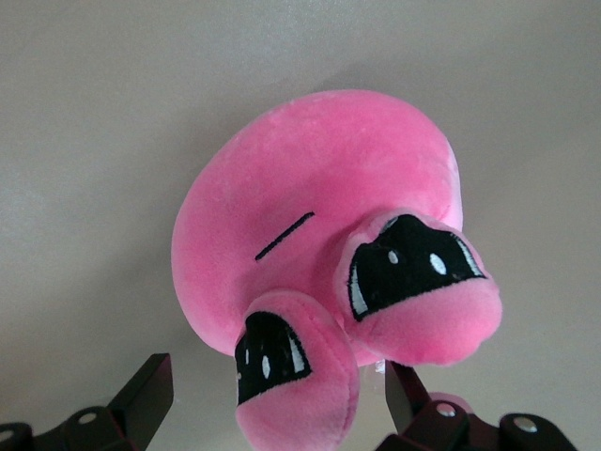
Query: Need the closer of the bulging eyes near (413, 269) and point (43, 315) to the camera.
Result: The bulging eyes near (413, 269)
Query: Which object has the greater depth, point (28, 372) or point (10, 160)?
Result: Point (28, 372)
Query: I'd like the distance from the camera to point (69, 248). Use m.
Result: About 0.293 m
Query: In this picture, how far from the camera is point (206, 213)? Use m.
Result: About 0.184 m
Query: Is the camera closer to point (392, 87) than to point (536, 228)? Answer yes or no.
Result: Yes
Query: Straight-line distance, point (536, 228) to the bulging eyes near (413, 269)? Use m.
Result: About 0.252 m
